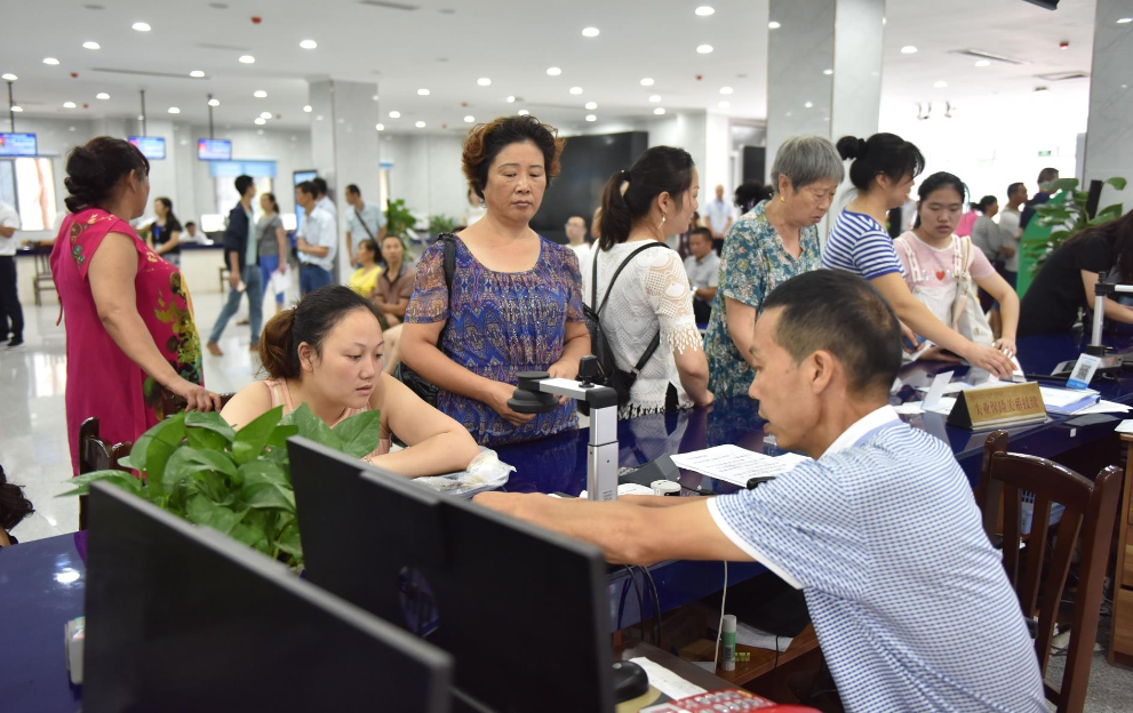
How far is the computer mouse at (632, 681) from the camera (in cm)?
121.6
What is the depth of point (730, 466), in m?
2.113
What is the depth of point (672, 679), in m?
1.272
